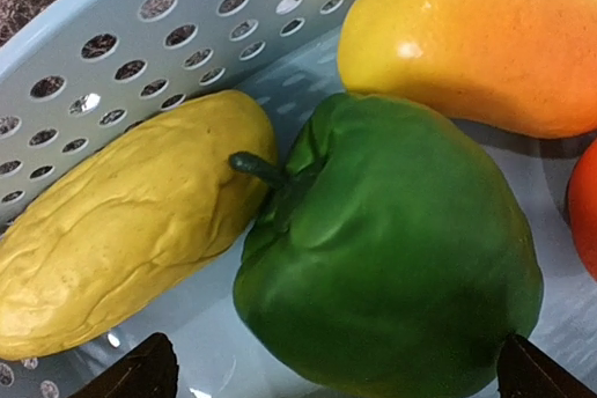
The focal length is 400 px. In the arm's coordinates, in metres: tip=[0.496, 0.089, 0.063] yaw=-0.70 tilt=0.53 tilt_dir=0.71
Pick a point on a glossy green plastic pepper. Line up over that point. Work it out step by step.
Glossy green plastic pepper: pixel (389, 273)
Where the gripper would land: (337, 362)
Offset right in the picture ≈ 0.010 m
Offset up in the picture ≈ 0.027 m
Picture right, in the arm's axes = (cos(yaw), sin(yaw)) = (cos(-0.70), sin(-0.70)) = (0.765, -0.644)
Picture up, in the arm's axes = (-sin(yaw), cos(yaw)) = (0.644, 0.765)
Move = offset right · picture right + offset up · picture up = 0.010 · (0.765, -0.644) + 0.027 · (0.644, 0.765) = (0.025, 0.014) m
Target = tip + move = (0.496, 0.089) + (0.025, 0.014) = (0.521, 0.103) m
Length of the move = √(0.025² + 0.014²) = 0.029 m
Lined up already (within 0.02 m)? 0.029 ≥ 0.02, so no
